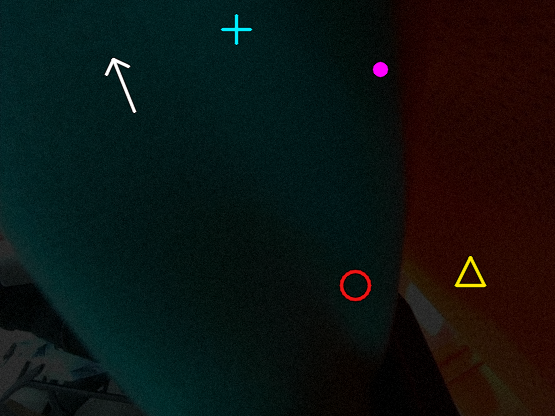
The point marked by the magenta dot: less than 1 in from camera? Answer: No.
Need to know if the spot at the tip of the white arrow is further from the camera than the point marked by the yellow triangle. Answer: No.
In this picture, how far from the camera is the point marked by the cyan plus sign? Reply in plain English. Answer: Measured from the camera, the point marked by the cyan plus sign is 1.8 in away.
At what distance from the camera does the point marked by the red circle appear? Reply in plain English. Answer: In this image, the depth of the point marked by the red circle is roughly 2.4 in.
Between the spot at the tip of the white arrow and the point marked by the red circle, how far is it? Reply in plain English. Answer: In the real scene, the point marked by the red circle and the spot at the tip of the white arrow are separated by 2.0 in, point to point.
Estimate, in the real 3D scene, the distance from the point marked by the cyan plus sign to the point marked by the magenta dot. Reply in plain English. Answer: The actual distance between the point marked by the cyan plus sign and the point marked by the magenta dot is close to 0.9 in.
